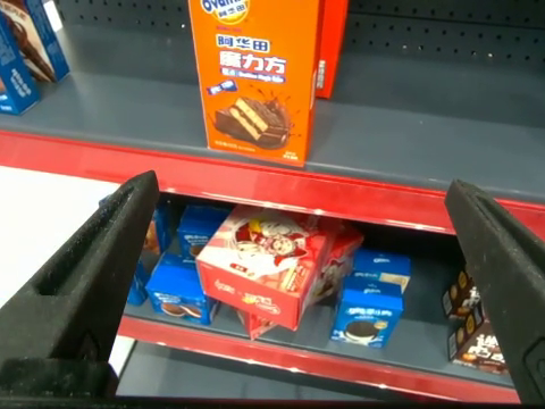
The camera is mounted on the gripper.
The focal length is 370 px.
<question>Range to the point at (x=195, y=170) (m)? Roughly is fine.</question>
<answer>That's 0.38 metres.</answer>
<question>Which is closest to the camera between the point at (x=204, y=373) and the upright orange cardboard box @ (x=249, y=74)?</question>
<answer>Closer: the upright orange cardboard box @ (x=249, y=74)</answer>
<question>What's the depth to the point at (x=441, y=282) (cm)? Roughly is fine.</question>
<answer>It's 76 centimetres away.</answer>
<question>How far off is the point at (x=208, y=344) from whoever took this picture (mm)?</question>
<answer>Its depth is about 681 millimetres.</answer>
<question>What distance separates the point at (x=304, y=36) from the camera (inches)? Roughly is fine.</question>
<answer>11 inches, roughly.</answer>
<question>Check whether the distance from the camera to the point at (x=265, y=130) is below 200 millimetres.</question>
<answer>No.</answer>
